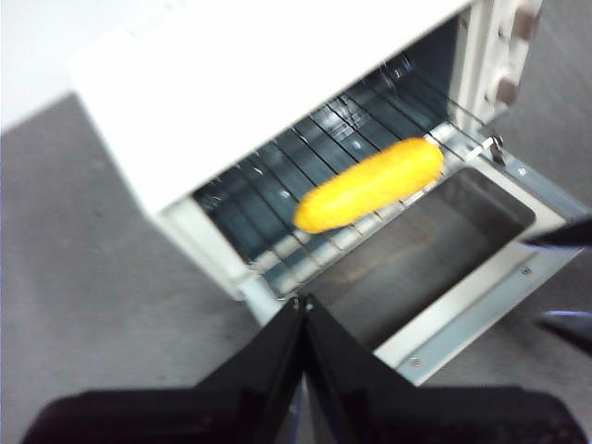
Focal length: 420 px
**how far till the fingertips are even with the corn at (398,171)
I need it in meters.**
0.256

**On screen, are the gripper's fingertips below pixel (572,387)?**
no

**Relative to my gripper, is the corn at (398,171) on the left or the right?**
right

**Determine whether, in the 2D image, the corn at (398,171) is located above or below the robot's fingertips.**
above

